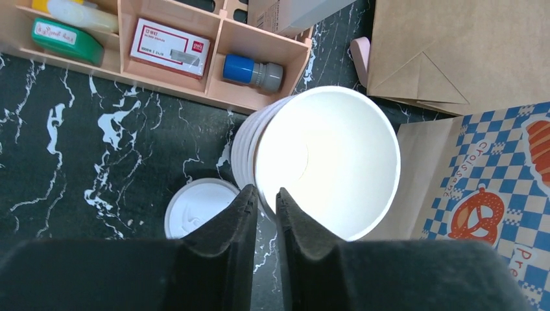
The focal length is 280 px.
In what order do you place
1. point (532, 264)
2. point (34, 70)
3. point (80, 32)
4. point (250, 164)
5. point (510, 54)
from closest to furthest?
point (250, 164) < point (532, 264) < point (80, 32) < point (34, 70) < point (510, 54)

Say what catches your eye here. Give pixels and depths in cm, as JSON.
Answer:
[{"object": "white lids", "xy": [194, 211], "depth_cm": 28.9}]

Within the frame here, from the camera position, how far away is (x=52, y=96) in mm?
284

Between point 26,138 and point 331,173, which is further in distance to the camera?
point 26,138

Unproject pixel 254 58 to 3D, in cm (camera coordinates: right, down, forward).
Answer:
(-1.7, -11.1, 31.1)

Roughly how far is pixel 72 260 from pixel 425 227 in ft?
1.039

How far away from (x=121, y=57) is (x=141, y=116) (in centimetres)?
7.0

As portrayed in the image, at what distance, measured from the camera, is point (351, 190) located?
0.187 meters

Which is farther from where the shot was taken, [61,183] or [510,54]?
[510,54]

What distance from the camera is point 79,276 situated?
0.031 m

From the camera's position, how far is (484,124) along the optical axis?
26.7 centimetres

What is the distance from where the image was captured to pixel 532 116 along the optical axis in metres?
0.224

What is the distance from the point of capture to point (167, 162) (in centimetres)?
31.5

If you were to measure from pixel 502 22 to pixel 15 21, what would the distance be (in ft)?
1.808

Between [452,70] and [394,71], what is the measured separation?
6.6 cm

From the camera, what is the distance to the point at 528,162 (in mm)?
209

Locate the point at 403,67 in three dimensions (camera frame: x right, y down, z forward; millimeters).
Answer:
(161, -109, 334)

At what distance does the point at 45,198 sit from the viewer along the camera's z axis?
0.939 feet
